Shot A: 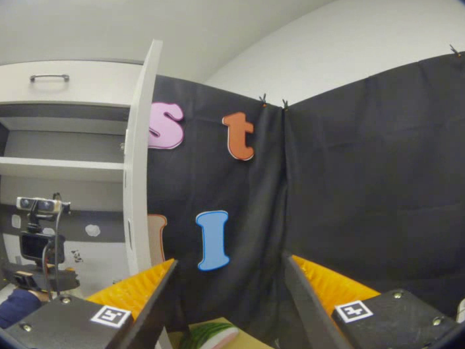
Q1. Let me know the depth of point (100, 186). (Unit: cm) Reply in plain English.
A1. It's 64.8 centimetres away.

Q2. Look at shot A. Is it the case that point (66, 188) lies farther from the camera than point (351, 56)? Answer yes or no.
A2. No.

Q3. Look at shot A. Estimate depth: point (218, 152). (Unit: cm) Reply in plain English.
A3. Close to 93.8 centimetres.

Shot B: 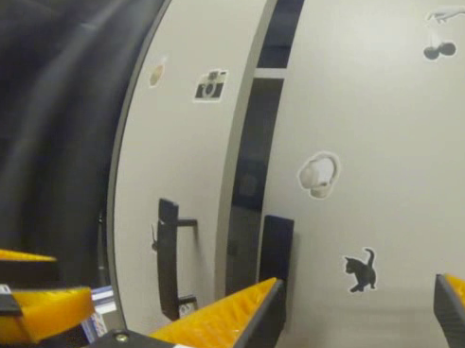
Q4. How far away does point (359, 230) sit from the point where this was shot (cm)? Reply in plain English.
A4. It's roughly 28.4 centimetres from the lens.

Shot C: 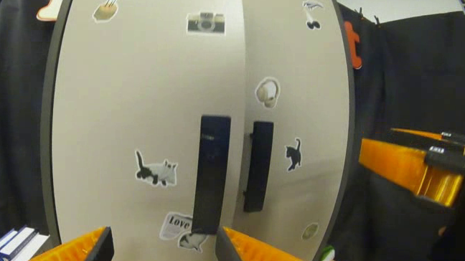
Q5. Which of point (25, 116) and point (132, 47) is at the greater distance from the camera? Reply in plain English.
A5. I'd go with point (25, 116).

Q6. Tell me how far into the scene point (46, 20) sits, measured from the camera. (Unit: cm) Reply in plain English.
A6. Point (46, 20) sits about 42.9 centimetres away.

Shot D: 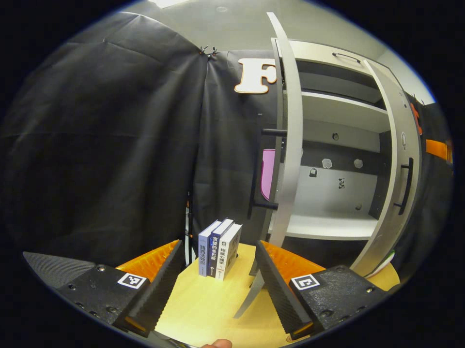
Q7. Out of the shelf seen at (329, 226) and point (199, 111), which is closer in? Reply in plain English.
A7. The shelf seen at (329, 226) is nearer the lens.

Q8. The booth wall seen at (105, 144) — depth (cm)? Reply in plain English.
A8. I'd say 34.6 centimetres.

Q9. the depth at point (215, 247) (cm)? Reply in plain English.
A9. The camera is 47.2 centimetres from point (215, 247).

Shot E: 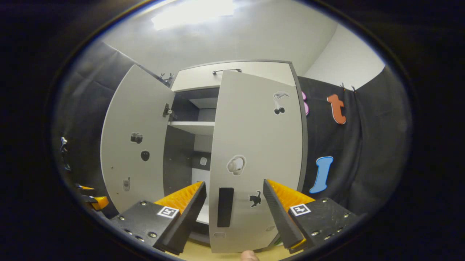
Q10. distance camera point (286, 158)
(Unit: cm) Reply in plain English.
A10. I'd estimate 28.9 centimetres.

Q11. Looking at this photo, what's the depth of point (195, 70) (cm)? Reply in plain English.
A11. I'd say 43.8 centimetres.

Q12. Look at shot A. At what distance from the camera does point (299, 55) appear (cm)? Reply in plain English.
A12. 115.2 centimetres from the camera.

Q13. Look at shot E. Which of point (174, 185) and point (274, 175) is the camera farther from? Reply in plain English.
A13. Point (174, 185), by depth.

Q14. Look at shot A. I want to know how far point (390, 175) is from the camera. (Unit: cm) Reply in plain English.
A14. 64.3 centimetres from the camera.

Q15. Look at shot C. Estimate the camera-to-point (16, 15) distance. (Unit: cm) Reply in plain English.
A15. Maybe 39.9 centimetres.

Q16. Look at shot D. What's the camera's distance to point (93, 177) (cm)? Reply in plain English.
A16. Close to 31.6 centimetres.

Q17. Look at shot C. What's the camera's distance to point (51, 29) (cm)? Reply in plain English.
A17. 46.5 centimetres, roughly.

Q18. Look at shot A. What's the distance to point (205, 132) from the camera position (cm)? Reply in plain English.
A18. I'd say 91.9 centimetres.

